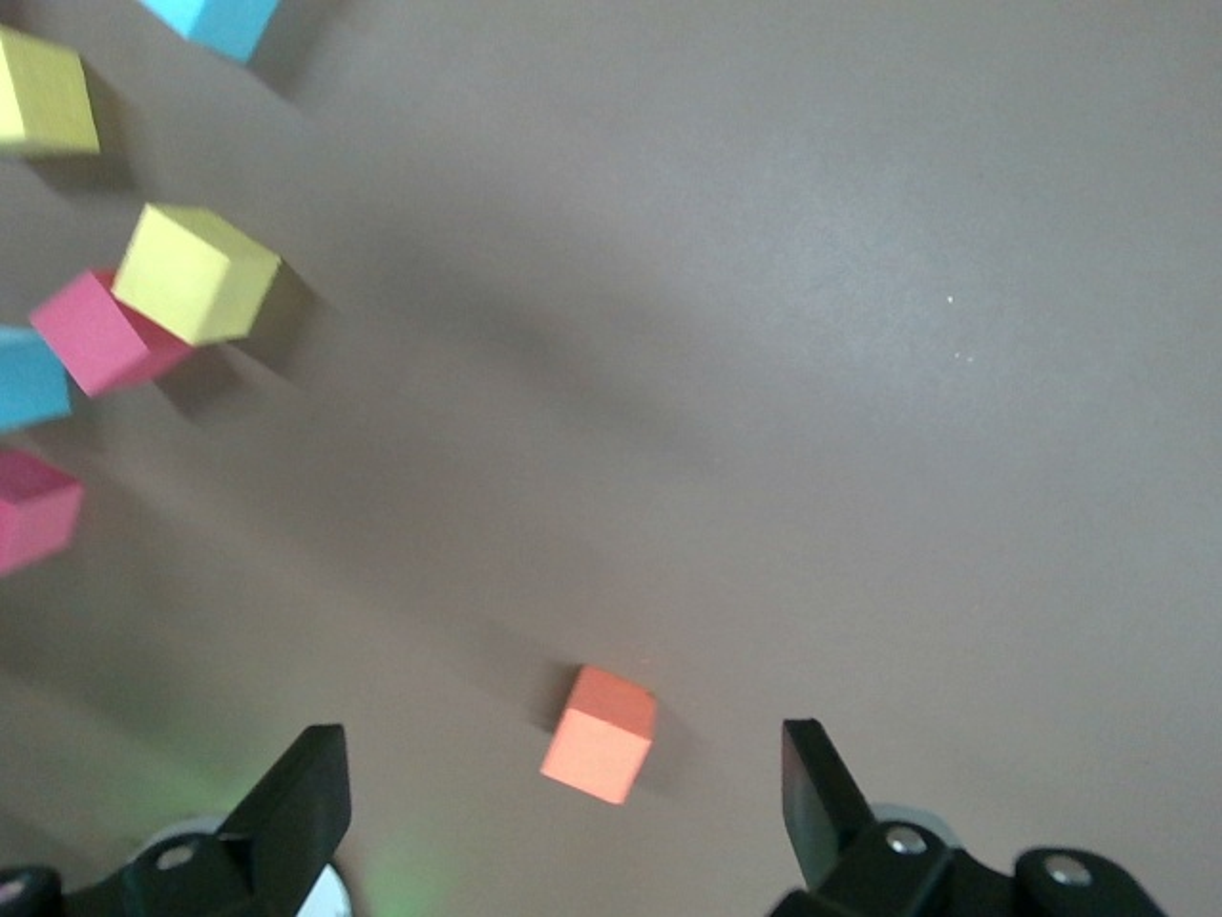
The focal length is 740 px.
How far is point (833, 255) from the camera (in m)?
0.465
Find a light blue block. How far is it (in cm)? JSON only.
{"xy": [31, 371], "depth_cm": 52.0}
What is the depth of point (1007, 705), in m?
0.530
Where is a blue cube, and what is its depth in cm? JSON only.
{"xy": [235, 39], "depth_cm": 45.2}
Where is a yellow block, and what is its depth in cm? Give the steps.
Position in the image: (44, 96)
Edge pixels: (49, 42), (49, 153)
Span in the image = 153 - 42 = 111 px
True span: about 6.6 cm
Distance from the camera = focal length * true span / span in the image = 740 * 6.6 / 111 = 44.0 cm
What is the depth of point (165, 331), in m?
0.490
